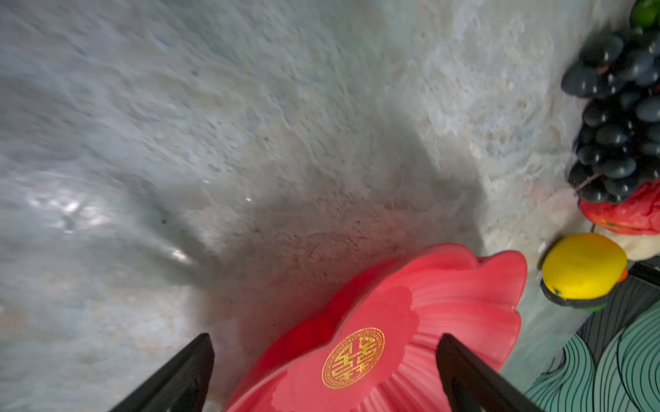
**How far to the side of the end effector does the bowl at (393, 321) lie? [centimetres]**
5.0cm to the right

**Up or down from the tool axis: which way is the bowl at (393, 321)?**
down

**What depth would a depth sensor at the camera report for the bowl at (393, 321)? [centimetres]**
16.5cm

